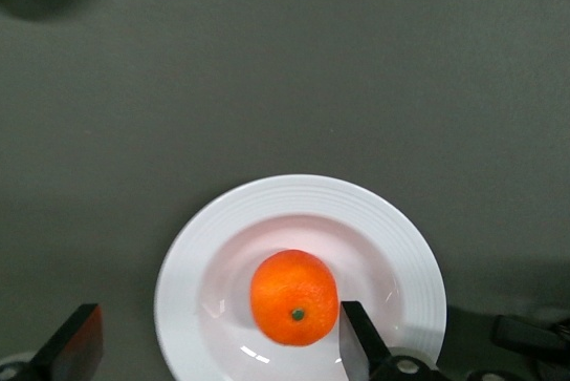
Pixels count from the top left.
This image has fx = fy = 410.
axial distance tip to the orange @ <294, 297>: 11 centimetres
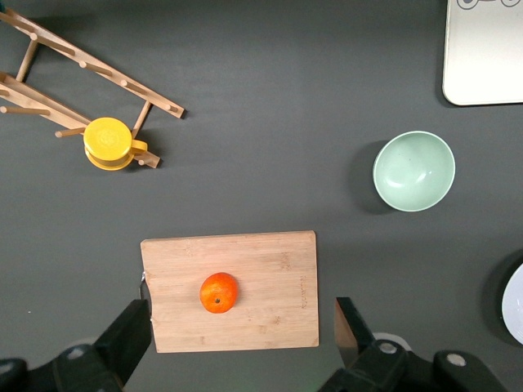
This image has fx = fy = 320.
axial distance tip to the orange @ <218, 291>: 38 centimetres
